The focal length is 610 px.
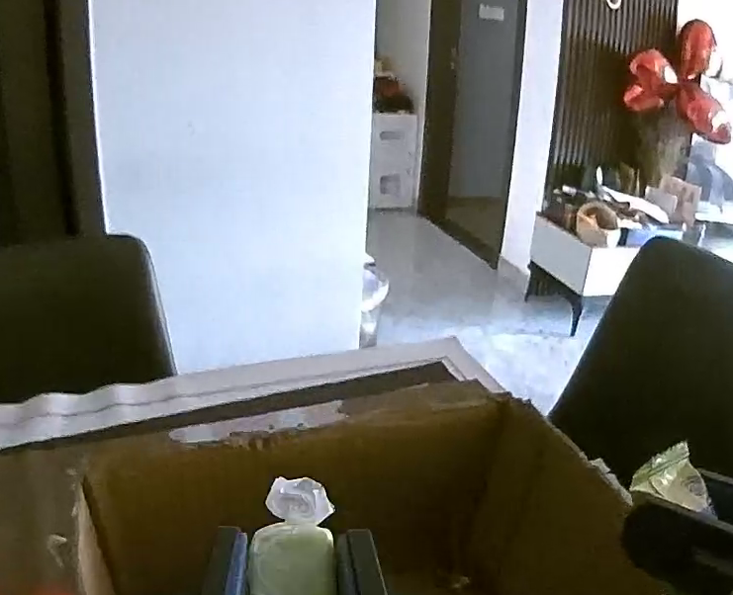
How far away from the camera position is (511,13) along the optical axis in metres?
2.922

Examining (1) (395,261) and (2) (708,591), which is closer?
(2) (708,591)

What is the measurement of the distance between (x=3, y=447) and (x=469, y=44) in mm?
3391

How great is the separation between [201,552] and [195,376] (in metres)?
0.328

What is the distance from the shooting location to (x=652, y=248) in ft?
2.546

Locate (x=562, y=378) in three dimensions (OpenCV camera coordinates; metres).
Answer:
(0.710, 0.271, 2.105)

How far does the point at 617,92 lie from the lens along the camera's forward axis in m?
2.434

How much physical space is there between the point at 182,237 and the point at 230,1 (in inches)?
21.03

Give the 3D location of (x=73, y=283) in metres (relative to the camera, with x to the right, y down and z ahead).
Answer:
(-0.332, -0.024, 0.640)

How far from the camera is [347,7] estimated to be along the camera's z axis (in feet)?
4.046

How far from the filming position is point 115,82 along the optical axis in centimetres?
111.5

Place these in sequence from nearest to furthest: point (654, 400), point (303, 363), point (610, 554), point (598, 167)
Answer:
point (610, 554) < point (303, 363) < point (654, 400) < point (598, 167)

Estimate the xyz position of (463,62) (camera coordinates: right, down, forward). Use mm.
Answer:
(591, -1393, 3383)

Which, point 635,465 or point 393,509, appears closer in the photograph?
point 393,509

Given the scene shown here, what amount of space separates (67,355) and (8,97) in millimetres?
924

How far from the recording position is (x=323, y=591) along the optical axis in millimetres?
109

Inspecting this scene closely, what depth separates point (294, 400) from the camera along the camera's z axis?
0.572 metres

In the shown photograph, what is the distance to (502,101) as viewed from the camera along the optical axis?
314.1cm

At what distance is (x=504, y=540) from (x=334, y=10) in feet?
3.886

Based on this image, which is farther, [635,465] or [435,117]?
[435,117]

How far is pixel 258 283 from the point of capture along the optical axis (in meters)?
1.425

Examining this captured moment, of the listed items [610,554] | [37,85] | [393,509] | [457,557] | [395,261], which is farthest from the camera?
[395,261]

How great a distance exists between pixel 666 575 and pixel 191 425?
0.465 meters
